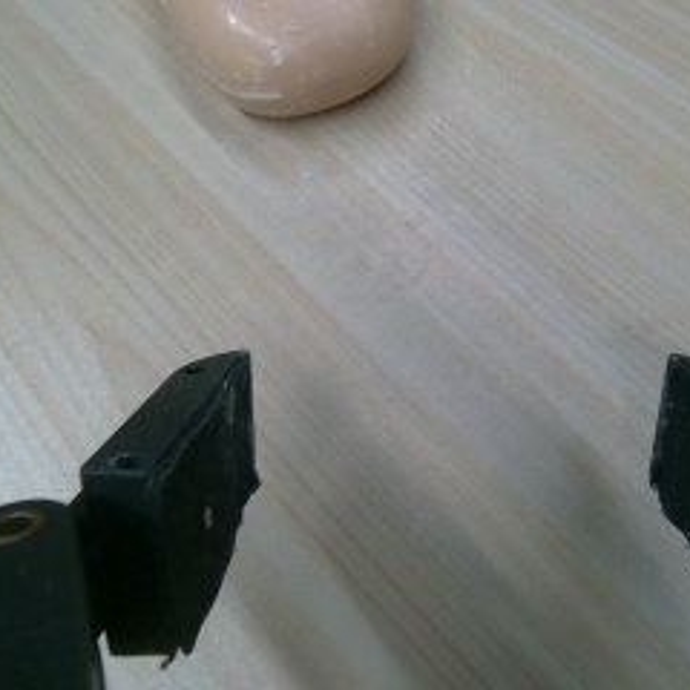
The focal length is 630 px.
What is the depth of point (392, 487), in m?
0.12
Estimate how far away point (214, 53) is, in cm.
13.6
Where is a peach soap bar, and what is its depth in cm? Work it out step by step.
Pixel: (288, 50)
Opposite edges: (196, 58), (401, 58)
Apparent size = 401 - 196 = 205 px
True size ≈ 4.6 cm
Distance from the camera = focal length · true size / apparent size = 630 · 4.6 / 205 = 14.1 cm
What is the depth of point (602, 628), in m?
0.11
